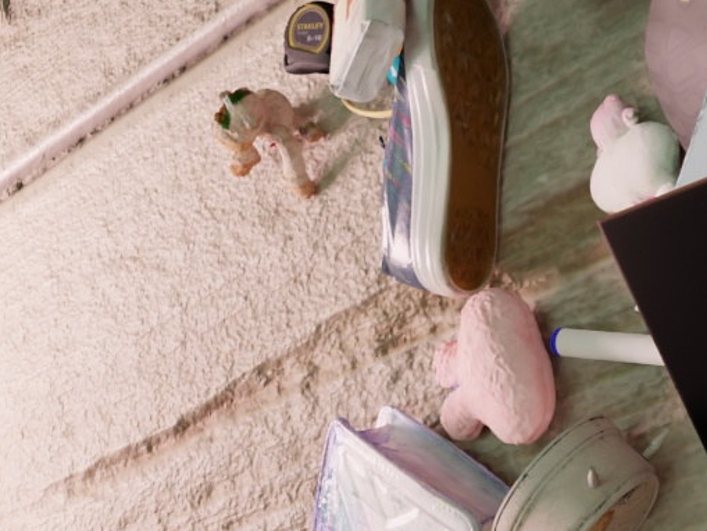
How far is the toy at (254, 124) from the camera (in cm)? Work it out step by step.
Edges: (215, 134), (326, 134)
Real size ≈ 8.8 cm
Size in pixels = 326 - 215 = 111 px
Focal length ≈ 1270 px
Distance = focal length * real size / size in pixels = 1270 * 8.8 / 111 = 100.7 cm
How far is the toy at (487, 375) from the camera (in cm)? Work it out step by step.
Edges: (501, 286), (501, 441)
Real size ≈ 10.5 cm
Size in pixels = 441 - 286 = 155 px
Distance = focal length * real size / size in pixels = 1270 * 10.5 / 155 = 86.0 cm
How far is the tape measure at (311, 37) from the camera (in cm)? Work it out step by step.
Edges: (310, 1), (307, 74)
Real size ≈ 5.9 cm
Size in pixels = sqrt((310 - 307)^2 + (74 - 1)^2) = 73 px
Distance = focal length * real size / size in pixels = 1270 * 5.9 / 73 = 102.6 cm
